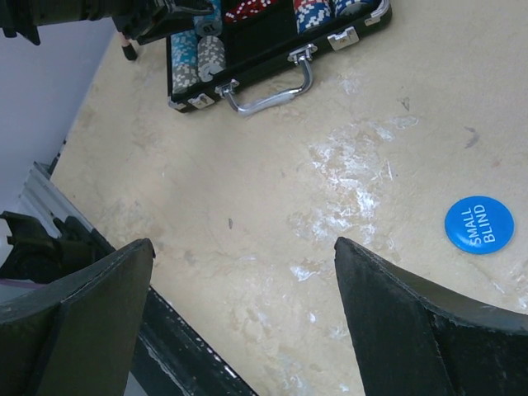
fingertips to the blue disc at pixel <478, 222> (metres) = 0.255
the case handle side relative to gripper (left/right) = right
axial distance tip to the case handle (metres) = 0.309
